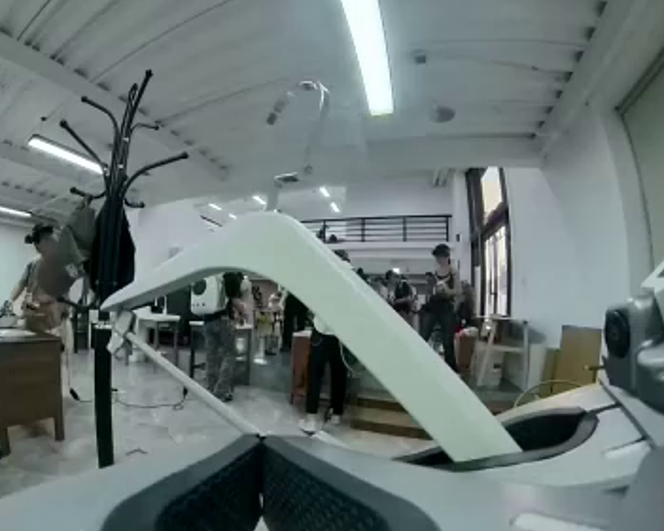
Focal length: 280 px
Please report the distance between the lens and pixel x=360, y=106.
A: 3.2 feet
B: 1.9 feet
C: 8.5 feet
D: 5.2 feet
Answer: C
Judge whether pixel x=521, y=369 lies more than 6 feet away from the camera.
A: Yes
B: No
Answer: A
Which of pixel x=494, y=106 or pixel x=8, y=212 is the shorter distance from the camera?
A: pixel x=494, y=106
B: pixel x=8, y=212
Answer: A
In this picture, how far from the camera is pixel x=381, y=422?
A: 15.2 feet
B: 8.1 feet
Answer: B
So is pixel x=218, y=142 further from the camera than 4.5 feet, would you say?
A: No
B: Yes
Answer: B
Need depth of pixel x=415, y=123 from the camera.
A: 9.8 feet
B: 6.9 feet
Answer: A
